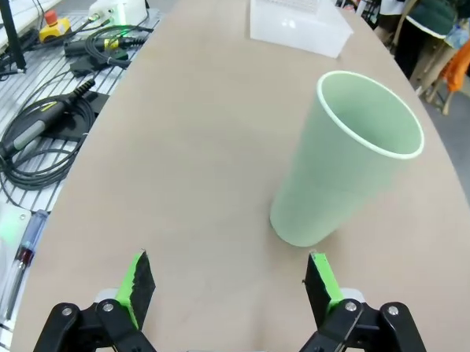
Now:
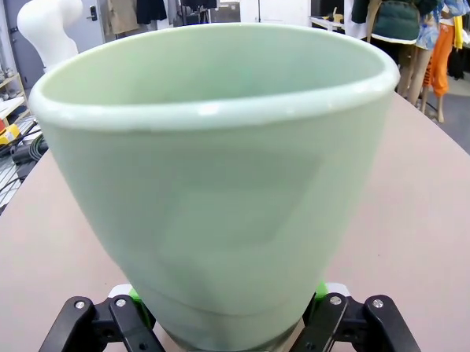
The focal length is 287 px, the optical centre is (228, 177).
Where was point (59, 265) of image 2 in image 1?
[173, 153]
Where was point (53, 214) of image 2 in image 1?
[158, 114]
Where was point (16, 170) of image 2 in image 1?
[66, 62]
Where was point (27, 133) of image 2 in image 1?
[81, 29]
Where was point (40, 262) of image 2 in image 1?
[155, 150]
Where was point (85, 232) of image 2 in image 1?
[190, 133]
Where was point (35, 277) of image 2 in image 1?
[153, 160]
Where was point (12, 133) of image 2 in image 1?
[64, 26]
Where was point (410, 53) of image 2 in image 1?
[436, 44]
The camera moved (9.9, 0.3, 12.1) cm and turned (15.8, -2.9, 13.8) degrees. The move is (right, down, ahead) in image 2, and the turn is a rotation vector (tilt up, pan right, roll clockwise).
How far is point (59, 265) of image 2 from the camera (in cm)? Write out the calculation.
Same point in image 1: (173, 153)
Lens distortion: too large to triangulate
Depth by eye ≈ 20.1 cm
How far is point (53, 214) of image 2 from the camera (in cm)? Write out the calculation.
Same point in image 1: (158, 114)
Lens distortion: too large to triangulate
Depth by eye ≈ 25.0 cm
